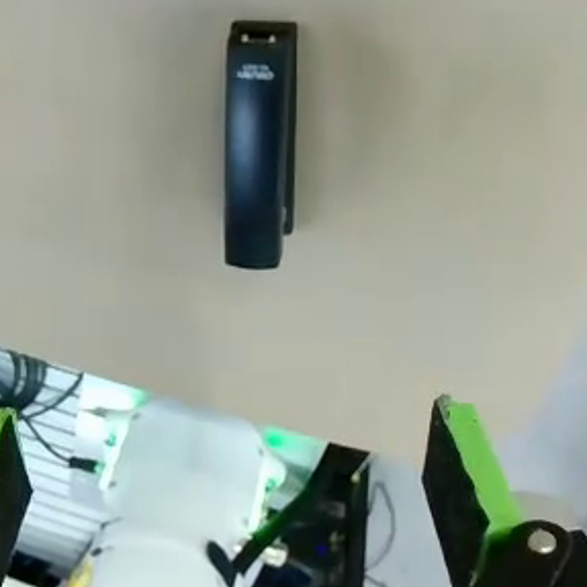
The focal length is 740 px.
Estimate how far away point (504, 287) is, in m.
0.41
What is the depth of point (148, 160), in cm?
40.9
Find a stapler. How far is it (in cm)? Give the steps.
Pixel: (258, 144)
Edge pixels: (257, 269), (262, 21)
Size in the image = √((262 - 257)² + (269 - 21)²) = 248 px
Real size ≈ 11.9 cm
Depth = focal length · real size / size in the image = 740 · 11.9 / 248 = 35.5 cm
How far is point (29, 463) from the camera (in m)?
0.79
